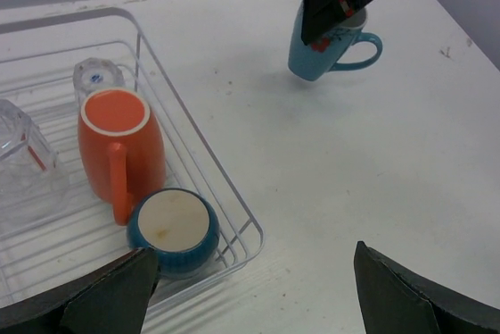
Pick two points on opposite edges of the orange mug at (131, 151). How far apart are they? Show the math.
True size ≈ 7.5 cm
Opposite edges: (83, 164), (162, 144)
Size in the image = sqrt((162 - 83)^2 + (164 - 144)^2) = 81 px
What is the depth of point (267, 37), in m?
0.56
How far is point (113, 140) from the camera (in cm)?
29.2
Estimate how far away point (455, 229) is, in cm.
49.1
